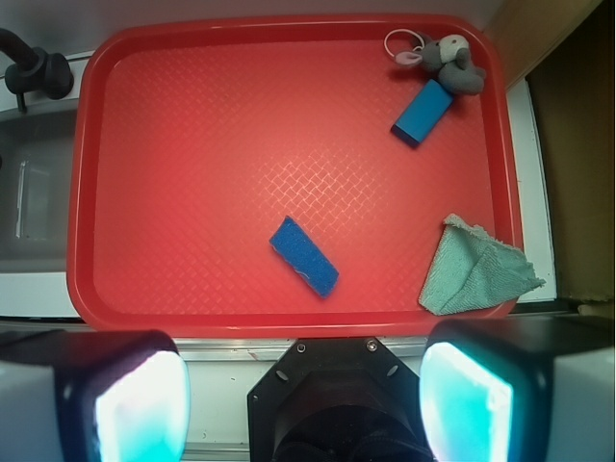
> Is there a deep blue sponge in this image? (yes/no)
yes
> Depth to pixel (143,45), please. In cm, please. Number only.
32.9
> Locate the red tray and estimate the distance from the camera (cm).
(290,29), 31.8 centimeters
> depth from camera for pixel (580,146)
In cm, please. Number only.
26.9
